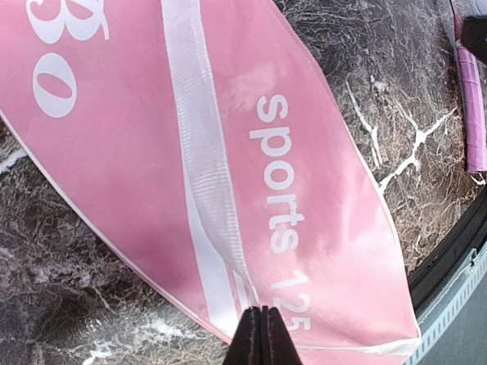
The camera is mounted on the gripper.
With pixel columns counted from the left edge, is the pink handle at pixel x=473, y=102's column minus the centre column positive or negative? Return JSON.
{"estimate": "positive"}
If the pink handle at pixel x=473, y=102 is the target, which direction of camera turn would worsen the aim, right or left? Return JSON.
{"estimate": "left"}
